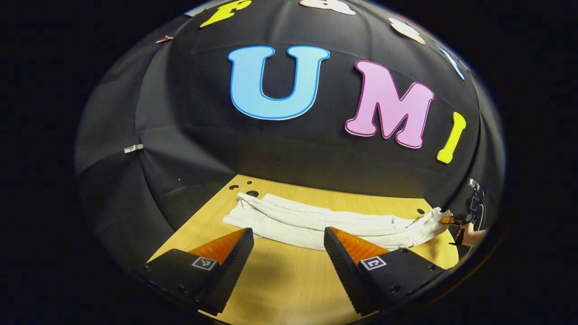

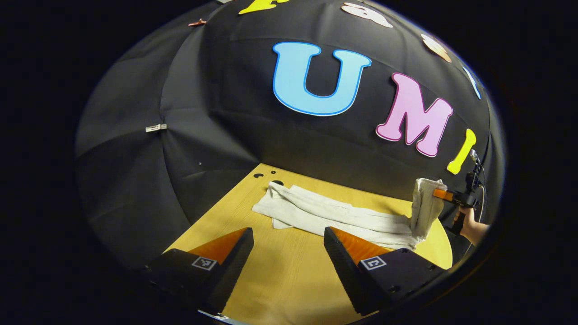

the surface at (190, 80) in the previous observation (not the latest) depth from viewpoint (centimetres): 39
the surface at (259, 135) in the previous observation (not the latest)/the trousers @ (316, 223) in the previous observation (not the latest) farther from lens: surface at (259, 135) in the previous observation (not the latest)
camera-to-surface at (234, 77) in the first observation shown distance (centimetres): 39
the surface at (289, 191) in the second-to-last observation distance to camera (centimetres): 62
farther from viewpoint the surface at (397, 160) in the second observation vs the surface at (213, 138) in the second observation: surface at (213, 138) in the second observation
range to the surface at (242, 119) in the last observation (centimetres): 56
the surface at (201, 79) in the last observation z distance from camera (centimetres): 45
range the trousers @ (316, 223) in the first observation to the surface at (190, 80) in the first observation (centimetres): 80
